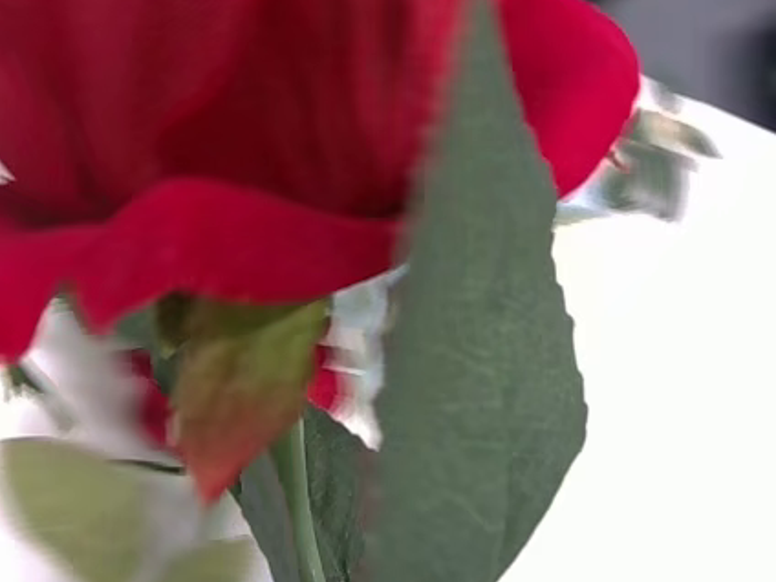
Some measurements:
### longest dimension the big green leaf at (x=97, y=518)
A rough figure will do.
6 cm, roughly.

